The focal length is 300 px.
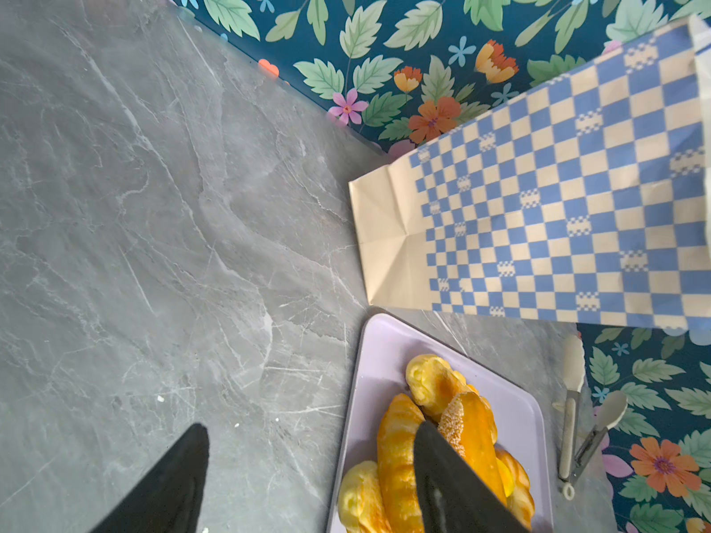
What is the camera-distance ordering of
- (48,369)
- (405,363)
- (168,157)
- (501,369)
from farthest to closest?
(501,369)
(405,363)
(168,157)
(48,369)

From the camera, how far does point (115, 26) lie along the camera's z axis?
29.4 centimetres

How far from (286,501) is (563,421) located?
52.3 centimetres

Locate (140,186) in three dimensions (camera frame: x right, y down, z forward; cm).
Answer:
(-20.9, -7.3, 26.3)

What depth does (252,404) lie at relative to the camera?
0.270m

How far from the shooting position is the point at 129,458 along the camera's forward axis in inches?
8.01

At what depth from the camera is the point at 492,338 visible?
54.6cm

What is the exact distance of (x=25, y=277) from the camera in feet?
0.634

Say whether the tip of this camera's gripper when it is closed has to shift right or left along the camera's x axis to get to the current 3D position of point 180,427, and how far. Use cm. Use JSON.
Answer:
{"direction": "left", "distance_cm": 13.3}

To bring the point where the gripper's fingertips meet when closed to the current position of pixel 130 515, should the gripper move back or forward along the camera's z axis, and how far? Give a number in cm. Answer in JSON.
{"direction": "back", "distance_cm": 3.8}

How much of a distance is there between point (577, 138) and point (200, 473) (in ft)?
0.978

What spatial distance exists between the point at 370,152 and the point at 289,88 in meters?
0.153

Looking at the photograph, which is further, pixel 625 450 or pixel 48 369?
pixel 625 450

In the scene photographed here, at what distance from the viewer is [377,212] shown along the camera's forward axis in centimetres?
38.2

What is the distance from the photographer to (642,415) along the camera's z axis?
0.698 metres

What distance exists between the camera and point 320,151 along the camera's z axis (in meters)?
0.426

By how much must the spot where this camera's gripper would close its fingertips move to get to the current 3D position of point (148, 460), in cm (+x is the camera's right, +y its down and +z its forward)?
(-14.8, 9.0, 11.8)

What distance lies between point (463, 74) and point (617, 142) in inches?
10.43

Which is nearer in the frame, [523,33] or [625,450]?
[523,33]

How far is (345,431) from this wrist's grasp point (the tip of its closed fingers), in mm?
247

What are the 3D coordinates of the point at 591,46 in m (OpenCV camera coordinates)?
(0.278, -0.246, 0.402)

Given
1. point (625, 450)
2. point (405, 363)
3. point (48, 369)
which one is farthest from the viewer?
point (625, 450)

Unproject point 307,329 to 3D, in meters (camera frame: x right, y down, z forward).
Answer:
(-0.057, 0.066, 0.330)

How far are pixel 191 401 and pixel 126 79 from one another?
12.33 inches

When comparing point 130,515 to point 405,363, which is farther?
point 405,363

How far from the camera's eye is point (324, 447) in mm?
303

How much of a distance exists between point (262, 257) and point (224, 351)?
102mm
